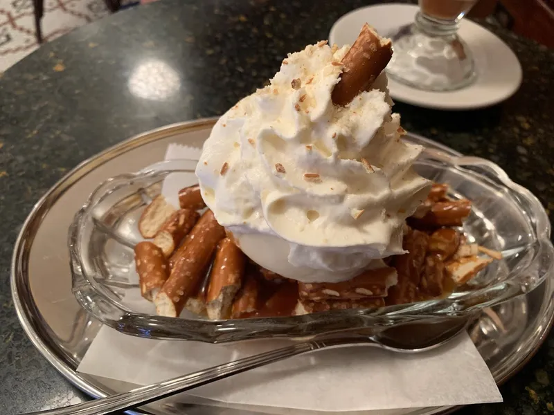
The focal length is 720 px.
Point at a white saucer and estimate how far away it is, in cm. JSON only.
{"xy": [477, 40], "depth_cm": 54.5}
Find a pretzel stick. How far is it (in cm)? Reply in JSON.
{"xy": [190, 265], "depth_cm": 33.1}
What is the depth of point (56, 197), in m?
0.38
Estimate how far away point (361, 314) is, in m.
0.31
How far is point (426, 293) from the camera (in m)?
0.34
